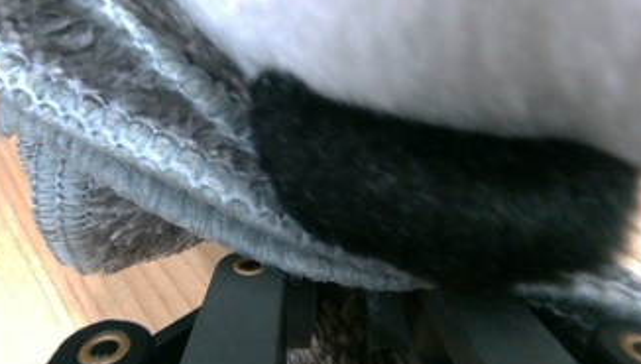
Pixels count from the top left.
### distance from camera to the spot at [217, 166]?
6.6 cm.

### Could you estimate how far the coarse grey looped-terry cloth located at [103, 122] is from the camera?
6.1 cm.

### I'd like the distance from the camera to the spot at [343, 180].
6.6 cm.

